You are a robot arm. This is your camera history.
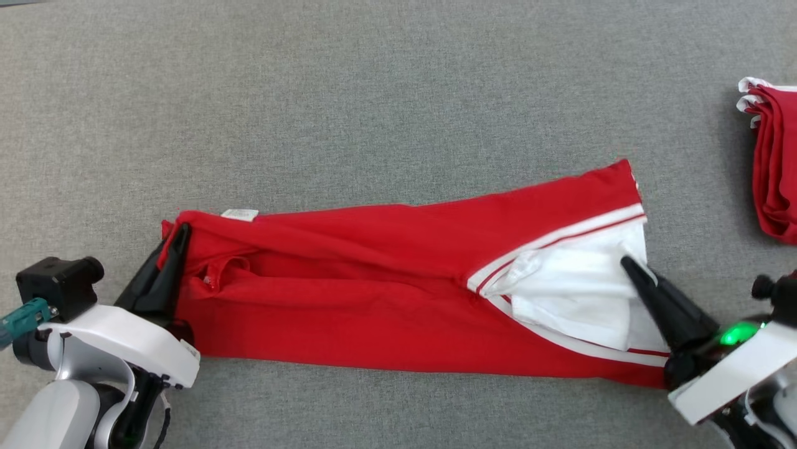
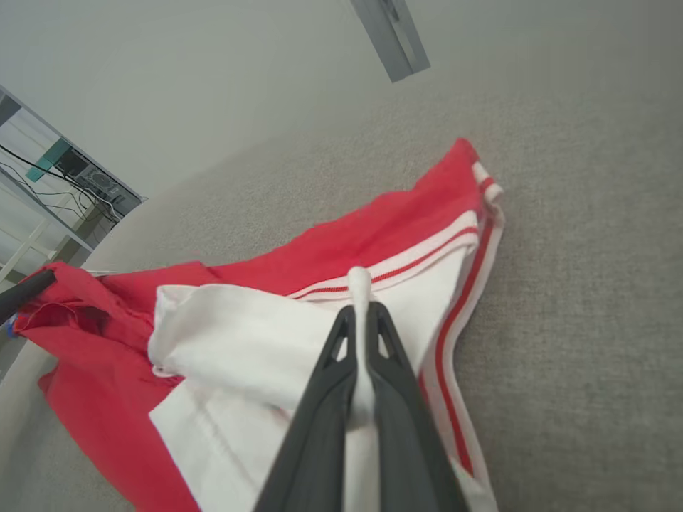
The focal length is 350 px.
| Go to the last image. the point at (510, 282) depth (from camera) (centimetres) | 13.6 |
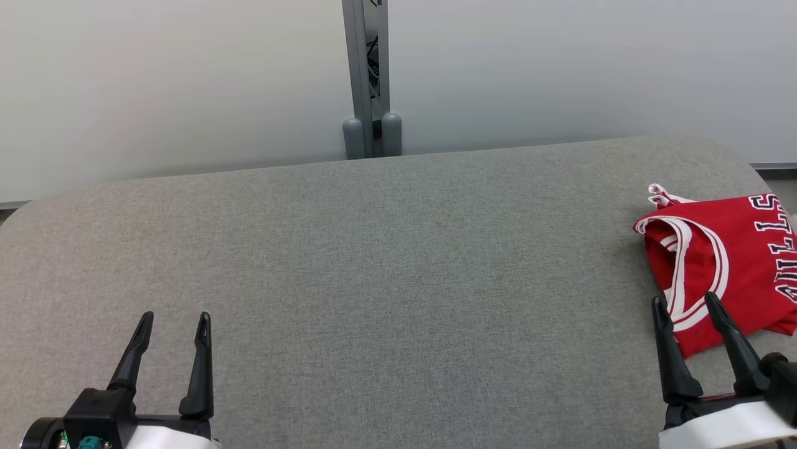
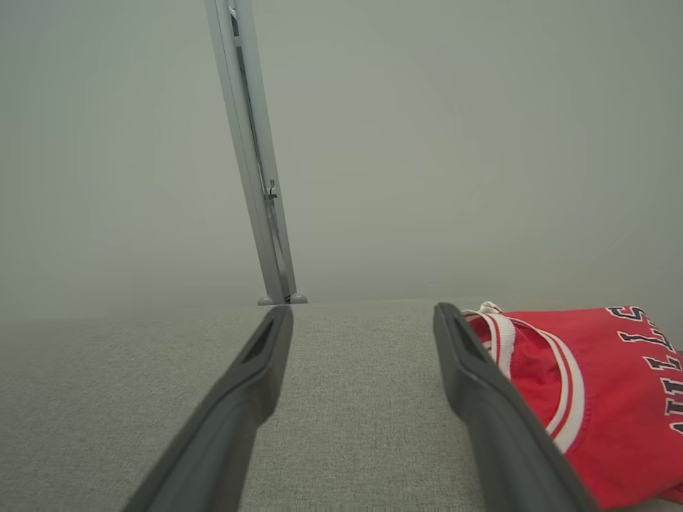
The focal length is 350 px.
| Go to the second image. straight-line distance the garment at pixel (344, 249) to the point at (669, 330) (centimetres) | 12.7 |
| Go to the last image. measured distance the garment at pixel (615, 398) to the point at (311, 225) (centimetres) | 62.8 |
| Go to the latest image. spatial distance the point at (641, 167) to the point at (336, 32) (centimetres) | 60.6 |
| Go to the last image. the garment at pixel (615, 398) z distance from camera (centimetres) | 22.0 |
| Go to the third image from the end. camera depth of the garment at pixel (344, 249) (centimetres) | 17.4 |
